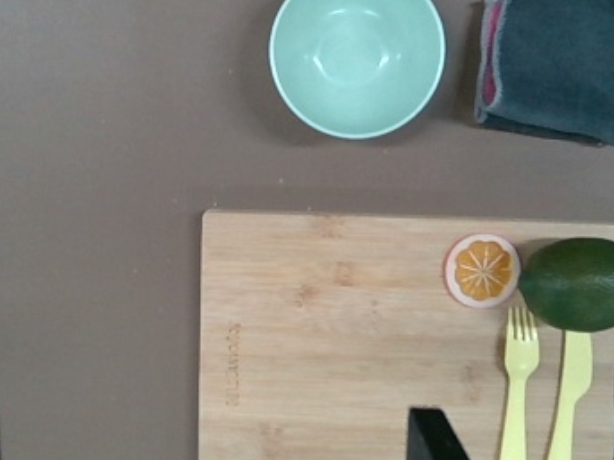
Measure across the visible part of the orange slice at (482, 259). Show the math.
Physical span ≈ 5.6 cm
Edges: (482, 233), (482, 306)
Span in pixels = 306 - 233 = 73 px
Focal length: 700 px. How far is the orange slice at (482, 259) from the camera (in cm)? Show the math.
Distance from the camera = focal length × physical span / span in pixels = 700 × 5.6 / 73 = 53.7 cm
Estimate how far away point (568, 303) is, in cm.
47.2
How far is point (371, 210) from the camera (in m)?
0.54
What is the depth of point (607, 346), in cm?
53.3
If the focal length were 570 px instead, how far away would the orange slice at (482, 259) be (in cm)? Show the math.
Distance from the camera = focal length × physical span / span in pixels = 570 × 5.6 / 73 = 43.7 cm
